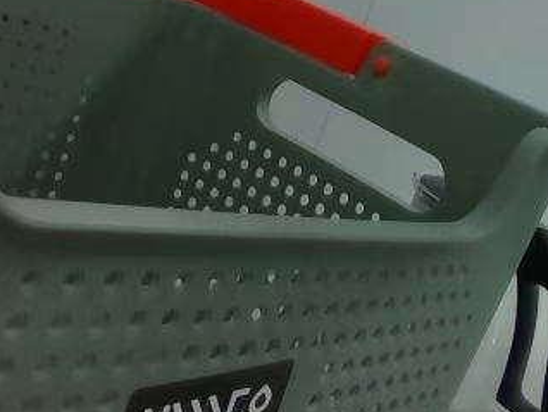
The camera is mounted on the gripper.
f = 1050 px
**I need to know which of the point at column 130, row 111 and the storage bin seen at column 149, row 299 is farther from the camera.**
The point at column 130, row 111

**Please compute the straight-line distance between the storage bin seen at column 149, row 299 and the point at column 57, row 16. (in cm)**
27.7 centimetres

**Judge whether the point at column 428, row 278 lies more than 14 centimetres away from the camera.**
Yes

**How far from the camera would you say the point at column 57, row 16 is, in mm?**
489 millimetres

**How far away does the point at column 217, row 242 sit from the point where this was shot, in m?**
0.247 metres

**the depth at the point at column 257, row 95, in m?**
0.511 metres

